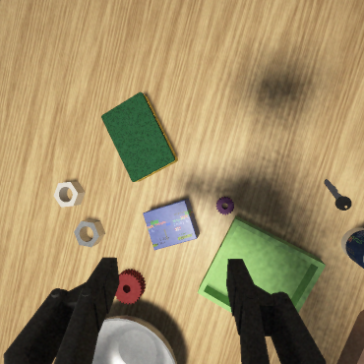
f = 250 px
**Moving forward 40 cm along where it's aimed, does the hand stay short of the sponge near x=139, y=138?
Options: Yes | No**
No

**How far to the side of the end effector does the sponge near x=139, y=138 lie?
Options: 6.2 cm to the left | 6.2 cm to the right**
6.2 cm to the left

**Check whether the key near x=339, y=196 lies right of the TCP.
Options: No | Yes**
Yes

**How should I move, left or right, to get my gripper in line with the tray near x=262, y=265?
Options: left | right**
right

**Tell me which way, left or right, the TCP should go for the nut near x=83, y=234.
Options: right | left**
left

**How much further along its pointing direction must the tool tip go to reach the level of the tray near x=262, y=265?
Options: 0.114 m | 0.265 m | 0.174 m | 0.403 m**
0.174 m

